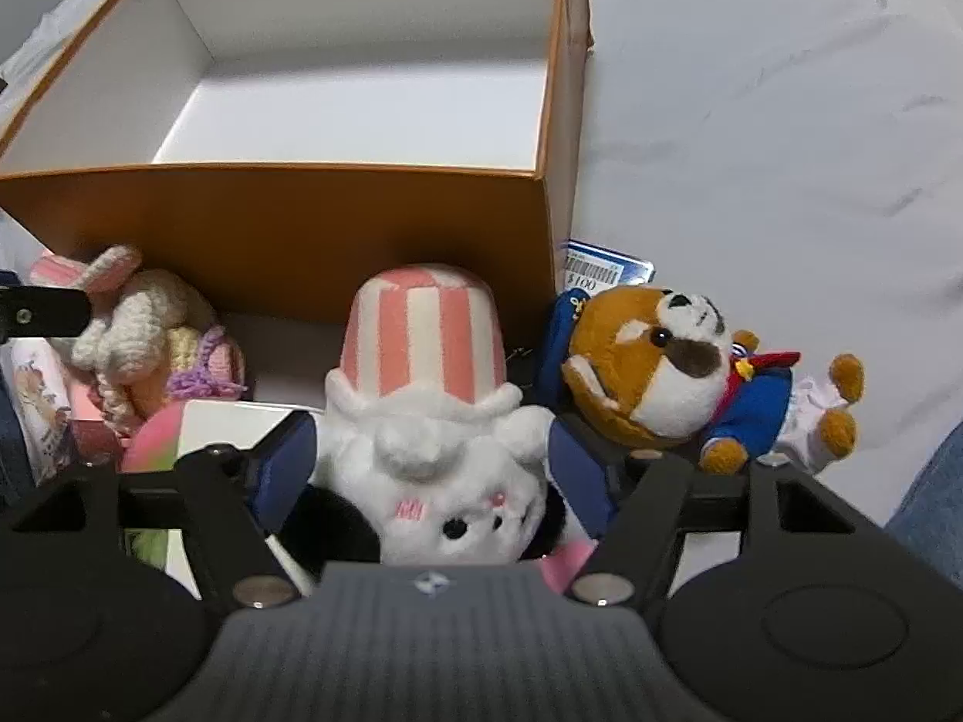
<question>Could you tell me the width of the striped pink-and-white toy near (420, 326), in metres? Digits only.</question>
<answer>0.055</answer>
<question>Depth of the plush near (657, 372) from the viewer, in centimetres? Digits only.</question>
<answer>19.7</answer>
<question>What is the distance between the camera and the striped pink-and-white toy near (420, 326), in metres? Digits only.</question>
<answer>0.191</answer>
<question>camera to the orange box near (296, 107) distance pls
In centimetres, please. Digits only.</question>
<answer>38.0</answer>
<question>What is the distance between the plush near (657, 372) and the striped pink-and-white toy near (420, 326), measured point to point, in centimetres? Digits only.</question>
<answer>8.8</answer>
